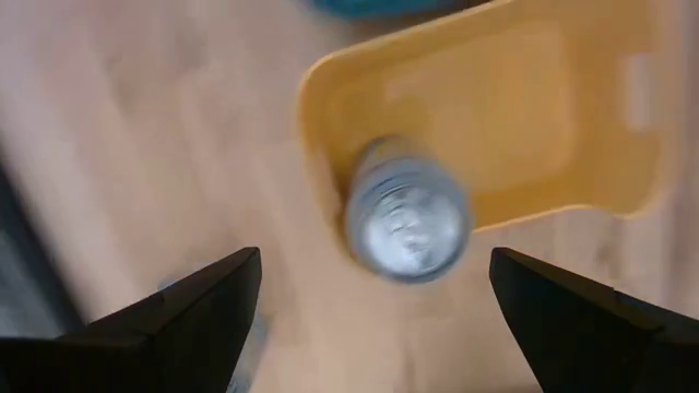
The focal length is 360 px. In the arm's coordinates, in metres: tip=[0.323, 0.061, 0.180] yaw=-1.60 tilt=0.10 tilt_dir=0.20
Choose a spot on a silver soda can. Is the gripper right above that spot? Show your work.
Silver soda can: at (406, 218)
Going straight down, the gripper lands at: (377, 207)
Gap right in the image: about 0.014 m
Gap up in the image: about -0.006 m
Image right, in the arm's axes = (cos(yaw), sin(yaw)) = (cos(-1.60), sin(-1.60)) = (-0.029, -1.000)
Image up, in the arm's axes = (-sin(yaw), cos(yaw)) = (1.000, -0.029)
Move = gap right * image right + gap up * image up = 0.014 * (-0.029, -1.000) + (-0.006) * (1.000, -0.029) = (-0.006, -0.014) m
Target = tip + move = (0.323, 0.061) + (-0.006, -0.014) = (0.317, 0.047) m
Distance to move = sqrt((-0.006)^2 + (-0.014)^2) = 0.015 m
Lined up (within 0.02 m)? 0.015 < 0.02, so yes
